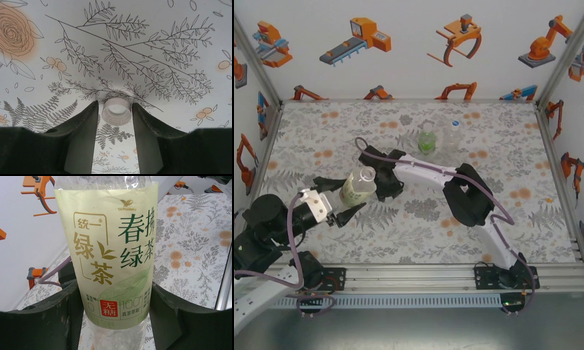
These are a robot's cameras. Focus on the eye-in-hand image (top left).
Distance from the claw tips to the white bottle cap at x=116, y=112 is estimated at 11 mm.
